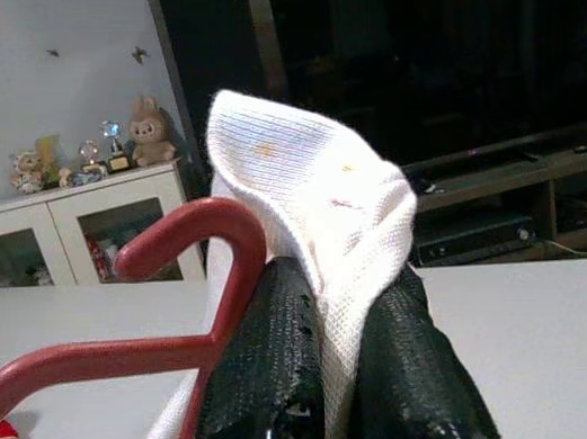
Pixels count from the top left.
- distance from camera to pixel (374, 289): 7.3 cm
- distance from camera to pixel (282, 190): 10.6 cm
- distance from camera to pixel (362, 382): 6.4 cm
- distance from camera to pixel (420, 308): 7.0 cm
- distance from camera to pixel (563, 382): 34.2 cm
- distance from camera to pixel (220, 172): 10.6 cm
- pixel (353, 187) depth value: 9.9 cm
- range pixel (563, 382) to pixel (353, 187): 33.7 cm
